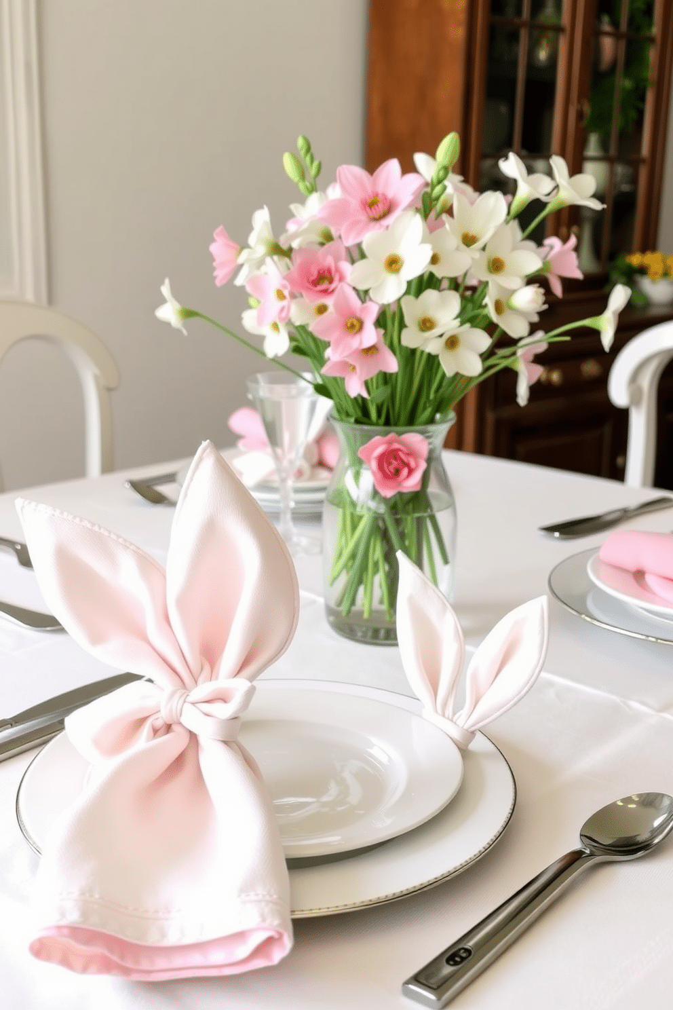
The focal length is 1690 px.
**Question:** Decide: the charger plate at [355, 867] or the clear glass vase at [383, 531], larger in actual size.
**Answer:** The charger plate

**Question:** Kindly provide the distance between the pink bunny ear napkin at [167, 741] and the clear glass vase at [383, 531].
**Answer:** Around 0.39 m

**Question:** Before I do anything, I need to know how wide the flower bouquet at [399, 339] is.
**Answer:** Around 0.36 m

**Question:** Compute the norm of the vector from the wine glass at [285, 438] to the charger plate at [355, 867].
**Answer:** Around 0.61 m

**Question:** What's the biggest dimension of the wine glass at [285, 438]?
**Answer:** Around 0.17 m

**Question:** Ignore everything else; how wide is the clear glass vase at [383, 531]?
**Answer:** Around 0.11 m

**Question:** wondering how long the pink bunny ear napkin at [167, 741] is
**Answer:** Around 0.33 m

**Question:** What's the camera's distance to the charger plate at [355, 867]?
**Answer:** Around 1.02 m

